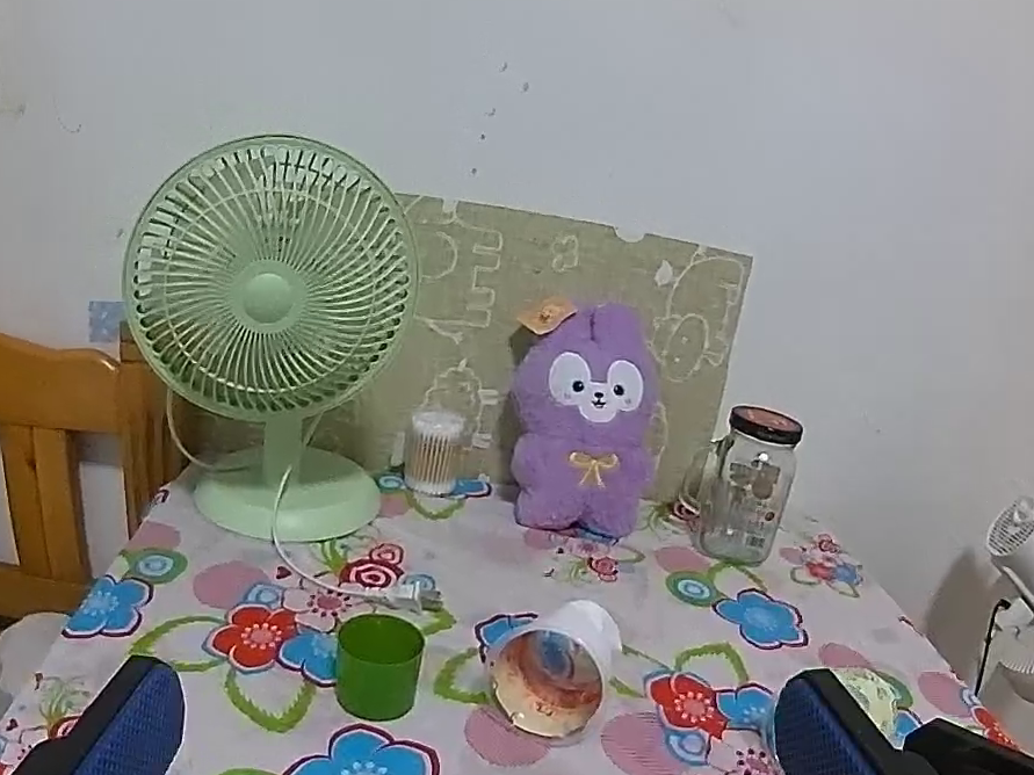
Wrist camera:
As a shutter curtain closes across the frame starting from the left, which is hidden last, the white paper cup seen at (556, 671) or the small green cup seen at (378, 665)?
The white paper cup.
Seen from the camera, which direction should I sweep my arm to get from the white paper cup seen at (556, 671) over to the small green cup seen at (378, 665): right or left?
Left.
